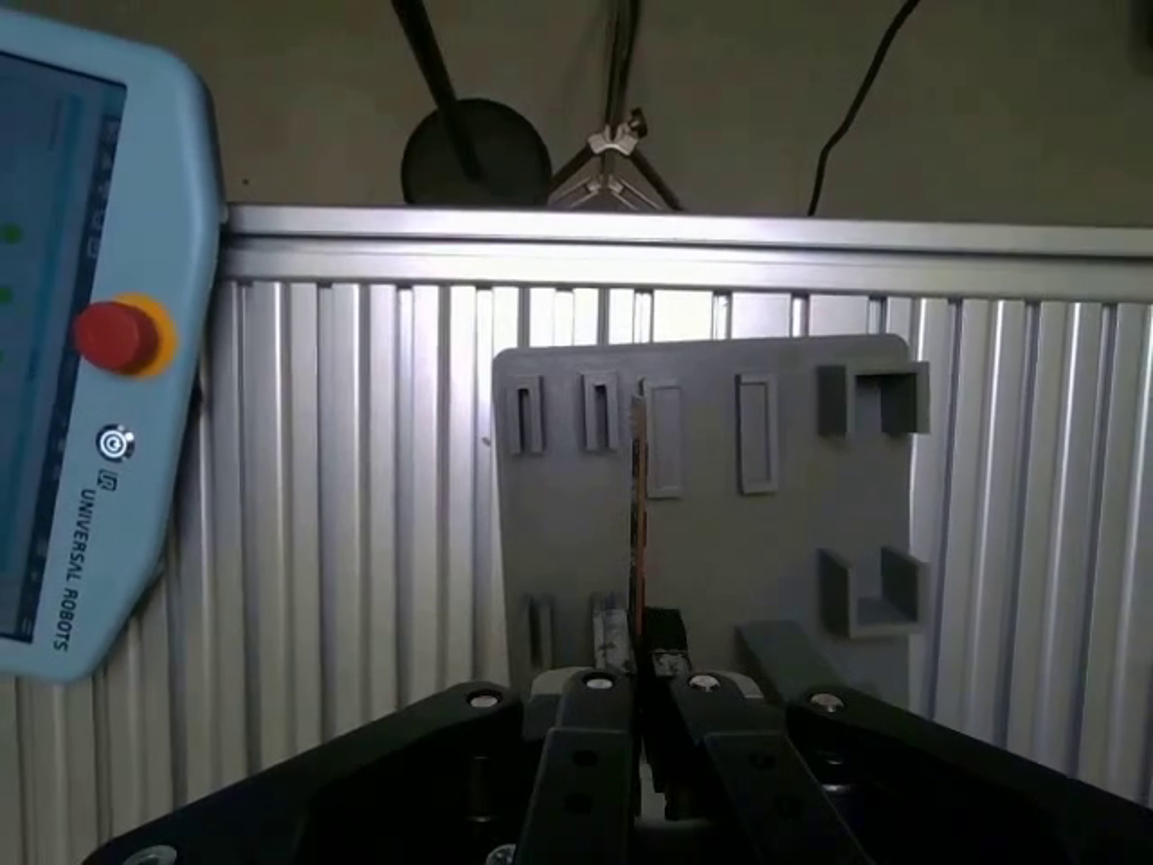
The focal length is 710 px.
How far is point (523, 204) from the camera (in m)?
1.134
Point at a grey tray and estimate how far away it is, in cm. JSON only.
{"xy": [721, 557], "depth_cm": 35.8}
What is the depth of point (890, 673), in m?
0.366
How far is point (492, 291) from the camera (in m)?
0.354
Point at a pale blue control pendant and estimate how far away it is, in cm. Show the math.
Pixel: (74, 359)
Opposite edges: (112, 36), (112, 642)
Apparent span = 642 - 36 = 606 px
Actual span ≈ 27.1 cm
Depth = focal length × actual span / apparent span = 710 × 27.1 / 606 = 31.8 cm
